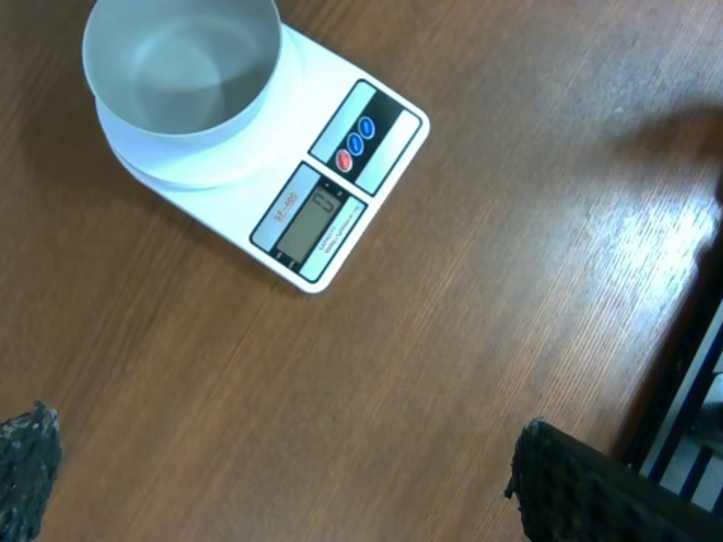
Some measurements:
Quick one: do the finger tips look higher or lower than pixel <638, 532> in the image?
Higher
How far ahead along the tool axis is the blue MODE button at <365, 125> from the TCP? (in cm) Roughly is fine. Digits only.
28
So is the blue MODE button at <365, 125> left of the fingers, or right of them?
right
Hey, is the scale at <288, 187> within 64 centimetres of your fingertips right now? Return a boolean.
True
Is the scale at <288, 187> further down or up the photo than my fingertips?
Up
